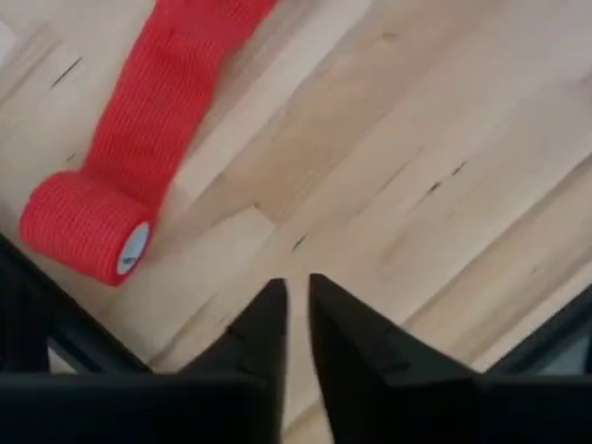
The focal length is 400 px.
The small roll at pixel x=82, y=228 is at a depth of 187 mm.
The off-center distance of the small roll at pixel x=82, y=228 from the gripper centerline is 93 mm left.
